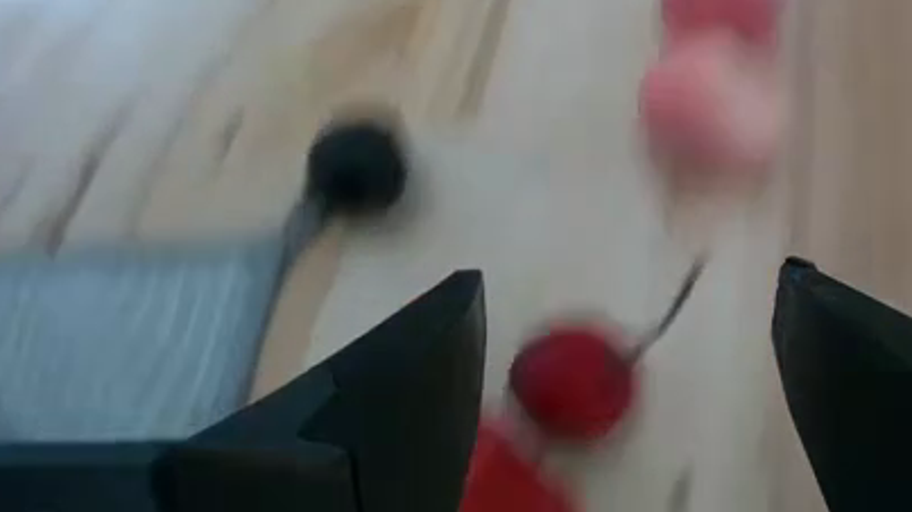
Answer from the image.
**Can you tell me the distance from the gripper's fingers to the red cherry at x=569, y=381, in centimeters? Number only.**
2.9

